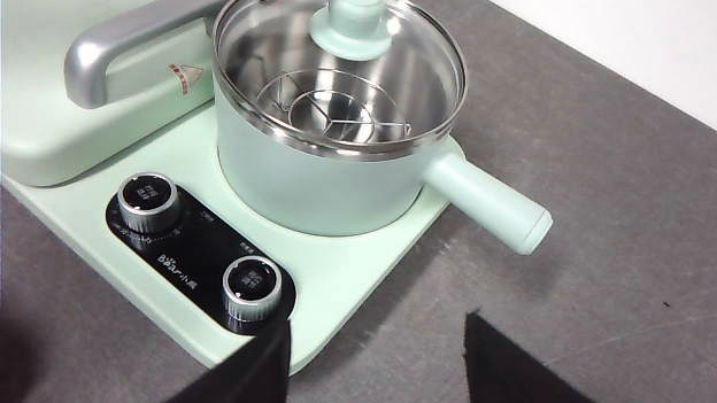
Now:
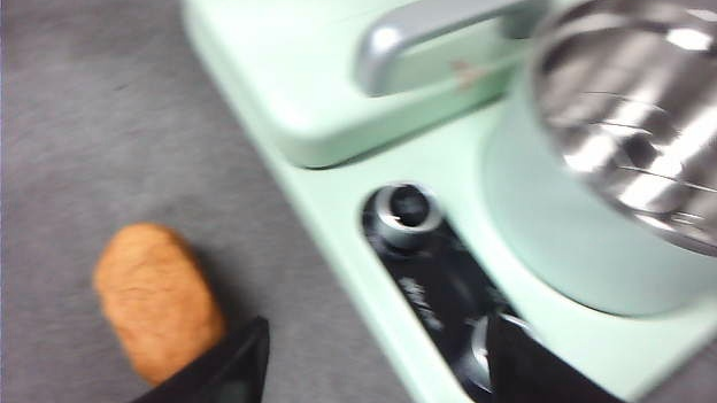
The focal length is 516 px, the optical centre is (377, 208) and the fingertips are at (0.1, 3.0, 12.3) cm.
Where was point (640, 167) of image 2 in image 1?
[348, 119]
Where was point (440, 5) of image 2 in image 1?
[137, 18]
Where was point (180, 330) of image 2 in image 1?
out of view
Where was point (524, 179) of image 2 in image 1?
[241, 147]
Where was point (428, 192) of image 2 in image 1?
[166, 177]
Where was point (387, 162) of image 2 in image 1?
[128, 163]
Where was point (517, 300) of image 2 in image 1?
[266, 247]
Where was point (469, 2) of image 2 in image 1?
[166, 12]
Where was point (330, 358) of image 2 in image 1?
[116, 354]
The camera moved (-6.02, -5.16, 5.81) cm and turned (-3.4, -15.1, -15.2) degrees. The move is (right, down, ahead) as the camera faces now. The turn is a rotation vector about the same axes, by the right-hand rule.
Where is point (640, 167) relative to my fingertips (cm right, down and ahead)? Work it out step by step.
Same point in image 1: (348, 119)
Lens distortion: small
With the camera's turn undone = (348, 119) rotated by (3.4, 15.1, 15.2) degrees = (514, 98)
Disparity in x = 514 - 640 = -126 px
Pixels from centre = 514 - 377 = 137 px
Depth = (focal length * move right - pixels from centre * move ahead) / disparity = (516 * (-6.02) - 137 * 5.81) / (-126) = (-3106.32 - 795.97) / (-126) = -3902.29 / (-126) = 31.0 cm
Right of the camera = (x - centre x) * depth / focal length = (640 - 377) * 31.0 / 516 = 15.8 cm
Down from the camera = (y - centre y) * depth / focal length = (167 - 208) * 31.0 / 516 = -2.5 cm
From the fingertips = (right, down, depth) - fingertips = (15.8, -2.5, 31.0) - (0.1, 3.0, 12.3) = (15.7, -5.5, 18.7) cm
Between the fingers? no
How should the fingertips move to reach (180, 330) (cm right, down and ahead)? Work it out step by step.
Same point in image 1: out of view, so can't triangulate
Depth ~ 25.7 cm
Right of the camera = (x - centre x) * depth / focal length = (180 - 377) * 25.7 / 516 = -9.8 cm
Down from the camera = (y - centre y) * depth / focal length = (330 - 208) * 25.7 / 516 = 6.1 cm
From the fingertips = (right, down, depth) - fingertips = (-9.8, 6.1, 25.7) - (0.1, 3.0, 12.3) = (-9.9, 3.1, 13.4) cm
Between the fingers? no
